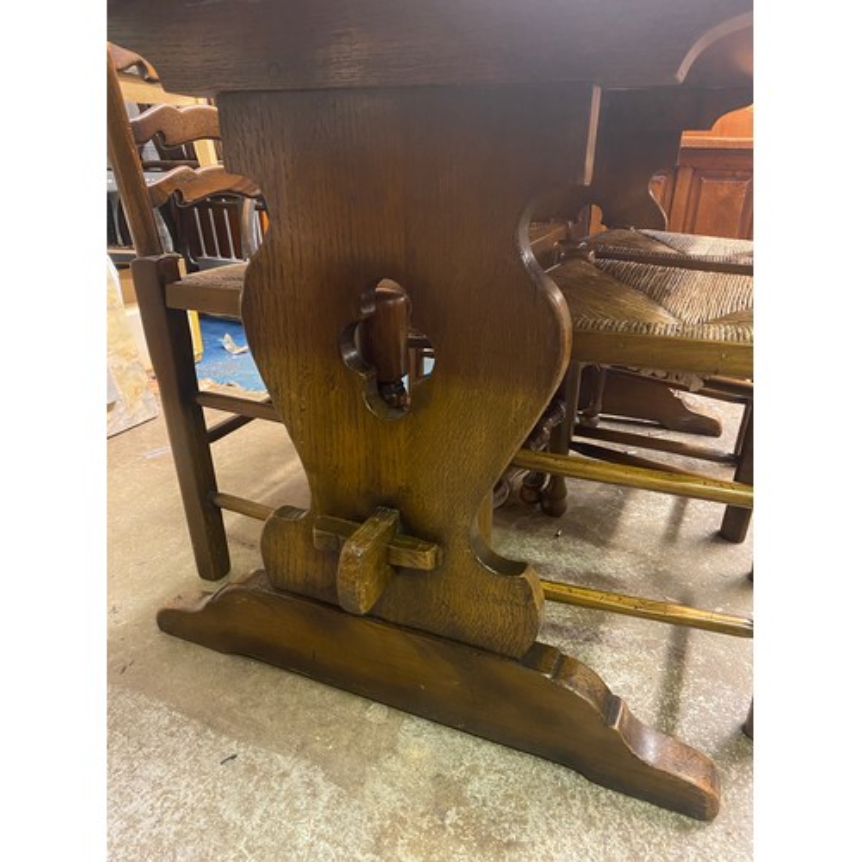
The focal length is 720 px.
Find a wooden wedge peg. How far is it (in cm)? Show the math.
Location: (393, 549)
Edges: (314, 528), (442, 561)
Size in the image = √((442 − 314)² + (561 − 528)²) = 132 px
Actual size ≈ 14.2 cm
Distance from the camera = focal length × actual size ÷ size in the image = 720 × 14.2 ÷ 132 = 77.5 cm
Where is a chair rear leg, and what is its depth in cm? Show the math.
Location: (183, 411)
Edges: (152, 259), (214, 580)
Size in the image = √((214 − 152)² + (580 − 259)²) = 327 px
Actual size ≈ 45.6 cm
Distance from the camera = focal length × actual size ÷ size in the image = 720 × 45.6 ÷ 327 = 100.4 cm
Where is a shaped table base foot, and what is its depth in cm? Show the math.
Location: (457, 690)
Edges: (178, 602), (716, 778)
Size in the image = √((716 − 178)² + (778 − 602)²) = 566 px
Actual size ≈ 66.0 cm
Distance from the camera = focal length × actual size ÷ size in the image = 720 × 66.0 ÷ 566 = 84.0 cm
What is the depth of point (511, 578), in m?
0.777
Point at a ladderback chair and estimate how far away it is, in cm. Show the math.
Location: (180, 299)
Edges: (143, 61), (221, 573)
Size in the image = √((221 − 143)² + (573 − 61)²) = 518 px
Actual size ≈ 69.1 cm
Distance from the camera = focal length × actual size ÷ size in the image = 720 × 69.1 ÷ 518 = 96.0 cm
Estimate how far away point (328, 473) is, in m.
0.820
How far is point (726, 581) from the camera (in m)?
1.140
